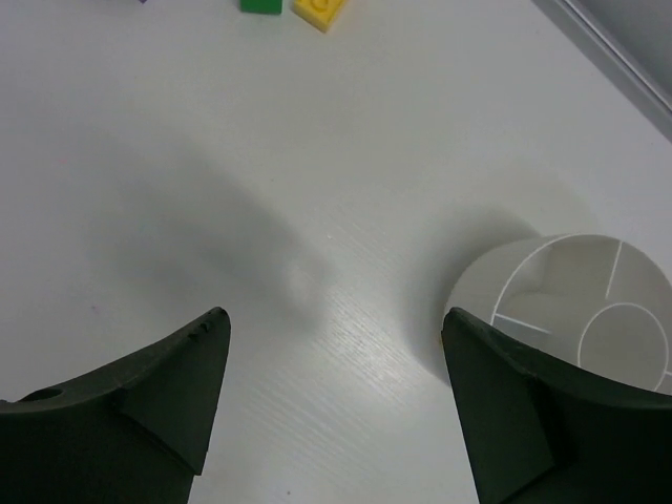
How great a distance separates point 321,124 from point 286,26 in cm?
8.2

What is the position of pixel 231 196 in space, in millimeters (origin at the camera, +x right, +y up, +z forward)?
(-84, 44, 315)

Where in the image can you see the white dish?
(488,315)

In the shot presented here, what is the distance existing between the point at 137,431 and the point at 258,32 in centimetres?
32.1

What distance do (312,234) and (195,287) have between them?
9.7cm

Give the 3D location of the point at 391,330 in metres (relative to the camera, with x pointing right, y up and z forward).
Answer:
(0.040, -0.061, 0.335)

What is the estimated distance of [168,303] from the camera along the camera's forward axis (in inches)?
12.03

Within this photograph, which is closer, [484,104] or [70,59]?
[70,59]

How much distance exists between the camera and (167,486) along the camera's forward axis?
0.311ft

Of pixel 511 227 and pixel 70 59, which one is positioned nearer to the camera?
pixel 70 59

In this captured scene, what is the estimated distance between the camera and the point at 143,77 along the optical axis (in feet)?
1.00

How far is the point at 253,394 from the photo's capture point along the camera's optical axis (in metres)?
0.32

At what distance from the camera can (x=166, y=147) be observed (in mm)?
308

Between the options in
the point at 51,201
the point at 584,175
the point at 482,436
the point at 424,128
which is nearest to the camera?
the point at 482,436

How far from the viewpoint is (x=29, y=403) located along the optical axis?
6.9 centimetres

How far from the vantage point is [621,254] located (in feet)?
0.92

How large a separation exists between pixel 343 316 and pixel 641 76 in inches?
14.43

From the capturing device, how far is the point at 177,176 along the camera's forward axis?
309mm
